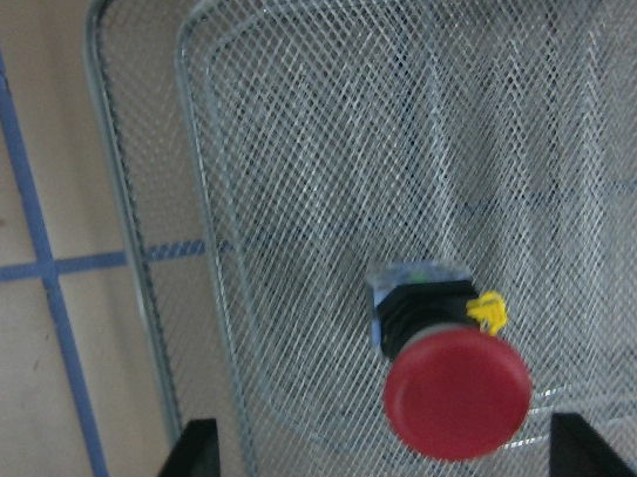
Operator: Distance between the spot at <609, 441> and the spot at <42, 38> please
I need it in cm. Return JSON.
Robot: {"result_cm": 40.1}
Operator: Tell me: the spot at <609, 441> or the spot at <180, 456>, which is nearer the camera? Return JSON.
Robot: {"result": "spot at <180, 456>"}
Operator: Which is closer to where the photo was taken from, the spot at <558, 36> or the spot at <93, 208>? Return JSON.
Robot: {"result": "spot at <558, 36>"}
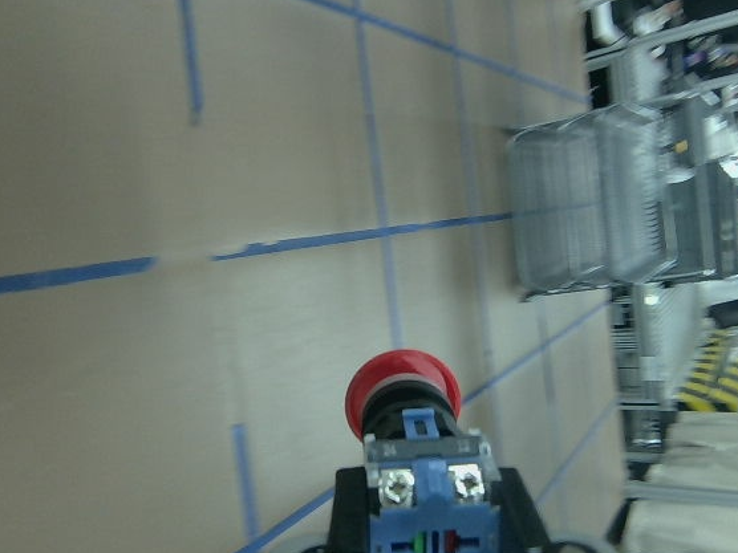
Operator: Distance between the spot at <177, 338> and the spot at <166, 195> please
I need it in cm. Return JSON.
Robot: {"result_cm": 10.6}
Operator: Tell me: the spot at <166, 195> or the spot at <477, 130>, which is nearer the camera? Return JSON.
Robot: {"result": "spot at <166, 195>"}
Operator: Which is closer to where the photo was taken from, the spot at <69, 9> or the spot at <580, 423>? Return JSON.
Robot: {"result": "spot at <69, 9>"}
